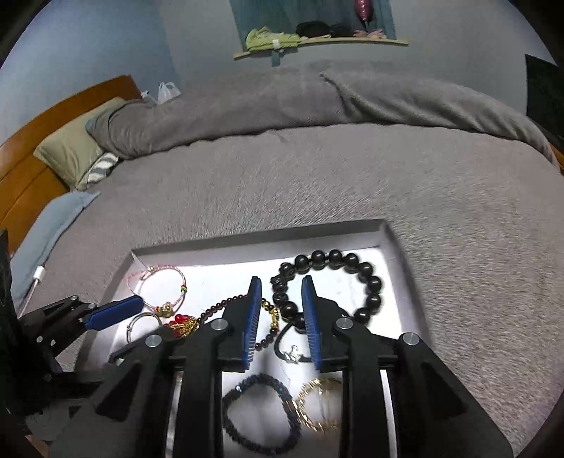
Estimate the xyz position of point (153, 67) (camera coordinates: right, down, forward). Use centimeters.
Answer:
(-113.2, -148.5, 129.3)

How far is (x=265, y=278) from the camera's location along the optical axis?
7.62 inches

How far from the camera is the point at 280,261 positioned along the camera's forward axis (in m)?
0.202

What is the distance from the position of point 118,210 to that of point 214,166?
257 mm

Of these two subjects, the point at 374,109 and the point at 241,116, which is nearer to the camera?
the point at 374,109

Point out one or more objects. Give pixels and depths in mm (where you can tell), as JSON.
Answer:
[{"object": "large dark-bead bracelet", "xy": [366, 278]}, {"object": "gold chain bracelet", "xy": [317, 404]}, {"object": "shallow white tray", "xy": [389, 242], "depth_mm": 159}, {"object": "wooden headboard", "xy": [28, 169]}, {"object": "grey blanket", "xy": [317, 175], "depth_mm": 305}, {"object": "blue-black bracelet", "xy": [261, 412]}]

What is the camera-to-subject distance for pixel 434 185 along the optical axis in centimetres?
23.2

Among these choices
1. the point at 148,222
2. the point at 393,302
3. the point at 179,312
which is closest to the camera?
the point at 393,302

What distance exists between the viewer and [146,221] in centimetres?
33.0

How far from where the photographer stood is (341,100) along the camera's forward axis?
1.406ft

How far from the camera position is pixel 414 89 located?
1.198 ft

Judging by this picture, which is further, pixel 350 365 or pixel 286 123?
pixel 286 123

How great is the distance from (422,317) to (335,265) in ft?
0.287

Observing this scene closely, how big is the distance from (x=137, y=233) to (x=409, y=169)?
1.445 ft

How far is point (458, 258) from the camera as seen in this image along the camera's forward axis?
15.1 centimetres

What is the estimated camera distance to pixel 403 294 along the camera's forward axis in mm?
132

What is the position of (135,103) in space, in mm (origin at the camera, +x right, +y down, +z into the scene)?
(-777, -696, 836)

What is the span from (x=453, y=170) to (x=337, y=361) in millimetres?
337
